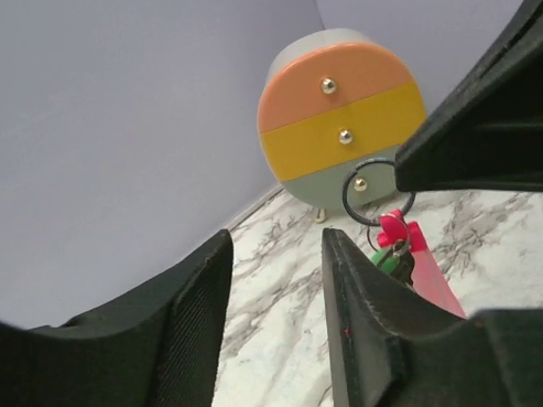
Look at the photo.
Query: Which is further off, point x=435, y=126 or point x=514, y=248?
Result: Point x=514, y=248
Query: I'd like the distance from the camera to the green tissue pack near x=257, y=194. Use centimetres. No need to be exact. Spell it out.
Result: No green tissue pack in this image
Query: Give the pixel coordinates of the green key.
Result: x=387, y=259
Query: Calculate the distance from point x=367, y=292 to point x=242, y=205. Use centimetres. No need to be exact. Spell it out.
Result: Seventy-four centimetres
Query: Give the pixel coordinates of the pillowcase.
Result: Pillowcase not visible
